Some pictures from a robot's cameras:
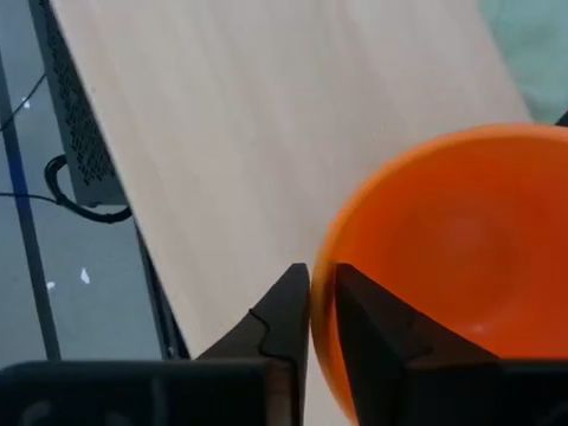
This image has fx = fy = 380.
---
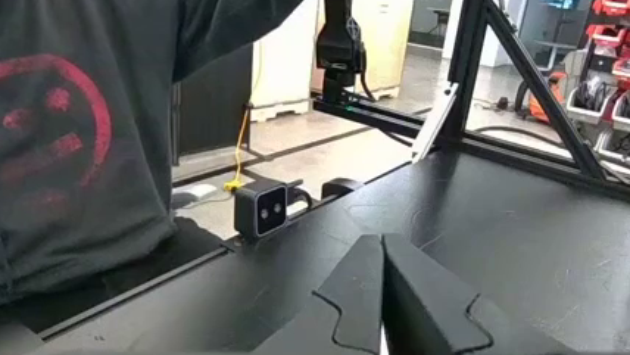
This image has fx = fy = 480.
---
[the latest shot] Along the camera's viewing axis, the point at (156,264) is thirty-one inches out.
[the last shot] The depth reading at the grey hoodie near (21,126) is twenty-two inches.
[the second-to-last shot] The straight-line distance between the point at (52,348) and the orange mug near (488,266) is sixty-two inches.
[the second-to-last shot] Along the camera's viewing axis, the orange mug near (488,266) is six inches out.
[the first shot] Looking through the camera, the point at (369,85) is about seven inches away.
